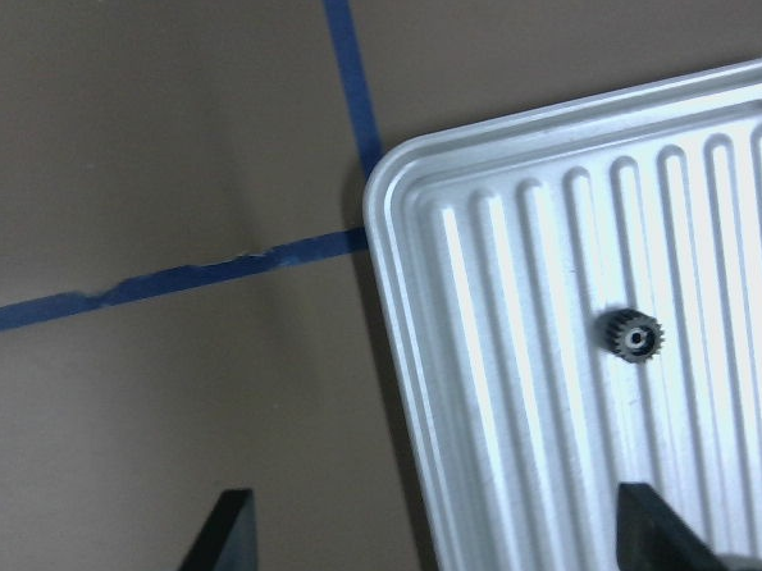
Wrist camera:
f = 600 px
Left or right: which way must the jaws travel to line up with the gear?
right
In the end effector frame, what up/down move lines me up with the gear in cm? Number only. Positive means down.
-2.5
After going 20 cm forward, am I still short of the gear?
No
